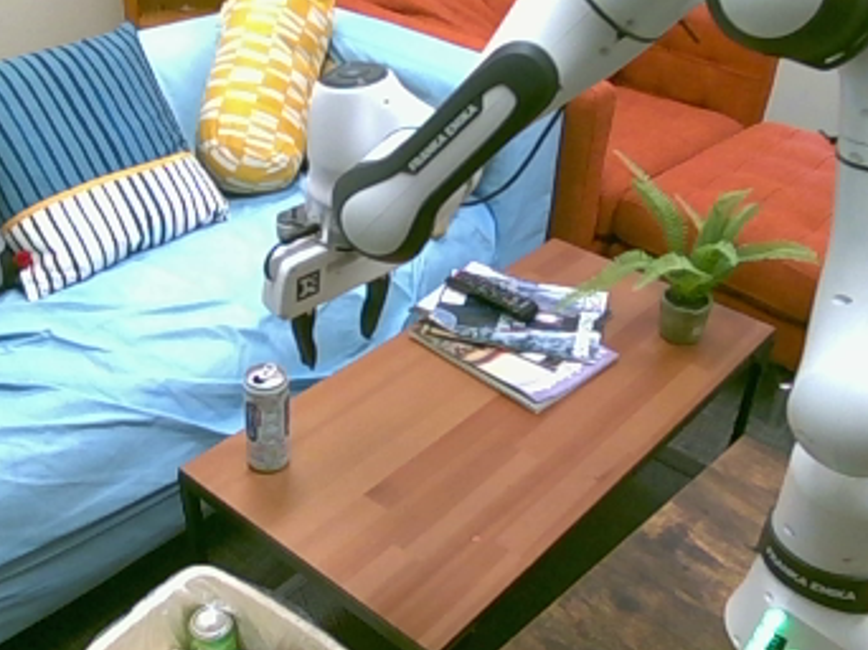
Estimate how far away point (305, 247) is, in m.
1.052
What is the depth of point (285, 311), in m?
1.068
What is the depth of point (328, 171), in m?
0.998
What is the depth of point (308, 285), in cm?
107.2
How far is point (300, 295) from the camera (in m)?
1.072
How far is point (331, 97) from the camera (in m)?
0.957
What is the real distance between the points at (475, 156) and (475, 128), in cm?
2.4
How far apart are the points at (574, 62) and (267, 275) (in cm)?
39.6
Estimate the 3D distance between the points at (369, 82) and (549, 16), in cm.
21.7
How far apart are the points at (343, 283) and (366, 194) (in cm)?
22.9
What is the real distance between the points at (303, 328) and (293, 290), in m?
0.076
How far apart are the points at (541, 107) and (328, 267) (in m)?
0.342
